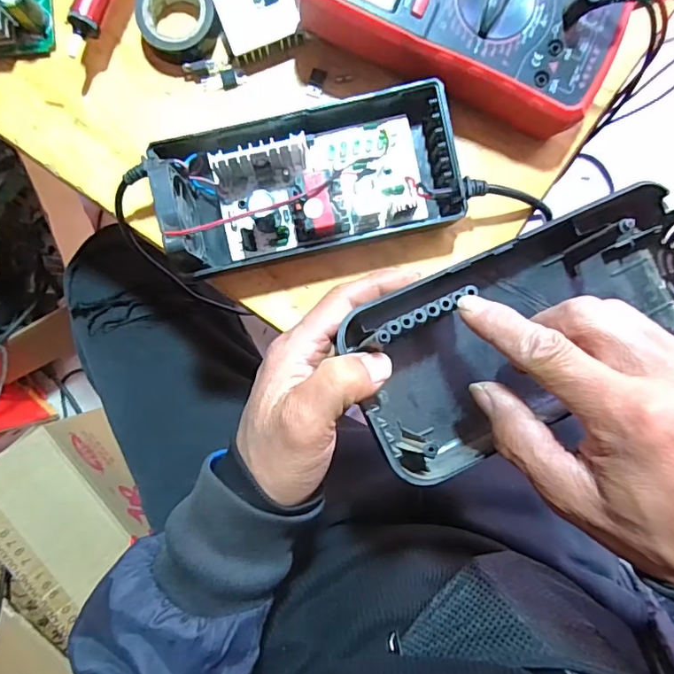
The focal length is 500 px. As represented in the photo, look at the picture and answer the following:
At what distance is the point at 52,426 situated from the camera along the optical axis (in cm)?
61.2

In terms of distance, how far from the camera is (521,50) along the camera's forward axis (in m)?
0.291

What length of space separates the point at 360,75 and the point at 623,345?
23.4 cm

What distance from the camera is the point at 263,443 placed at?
0.248 m

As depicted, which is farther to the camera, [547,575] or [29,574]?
[29,574]

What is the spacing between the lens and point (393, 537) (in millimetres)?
408

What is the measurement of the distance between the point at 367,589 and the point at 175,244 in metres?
0.280

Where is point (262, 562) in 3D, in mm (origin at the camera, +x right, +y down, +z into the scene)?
(-42, 126, 272)

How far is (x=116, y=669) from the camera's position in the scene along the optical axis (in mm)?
255

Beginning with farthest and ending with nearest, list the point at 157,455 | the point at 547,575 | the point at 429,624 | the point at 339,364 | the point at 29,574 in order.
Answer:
the point at 29,574 → the point at 157,455 → the point at 547,575 → the point at 429,624 → the point at 339,364

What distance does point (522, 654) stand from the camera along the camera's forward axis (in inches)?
11.75

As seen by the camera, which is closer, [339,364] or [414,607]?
[339,364]

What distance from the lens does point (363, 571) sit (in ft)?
1.244

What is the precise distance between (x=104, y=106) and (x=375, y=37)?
18.1 cm

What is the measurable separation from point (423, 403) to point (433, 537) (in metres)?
0.170

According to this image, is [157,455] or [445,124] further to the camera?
[157,455]

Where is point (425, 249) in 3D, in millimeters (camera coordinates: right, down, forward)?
(58, -57, 331)

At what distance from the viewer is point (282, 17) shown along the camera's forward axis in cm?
31.6

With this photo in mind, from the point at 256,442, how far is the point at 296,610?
18.5 centimetres

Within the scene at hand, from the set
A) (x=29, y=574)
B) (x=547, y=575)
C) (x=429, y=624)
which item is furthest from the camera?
(x=29, y=574)

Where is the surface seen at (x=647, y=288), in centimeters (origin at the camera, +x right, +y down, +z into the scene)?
(19.5, -3.0, 31.8)

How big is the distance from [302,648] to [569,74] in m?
0.406

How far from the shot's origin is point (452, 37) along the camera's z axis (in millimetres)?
286
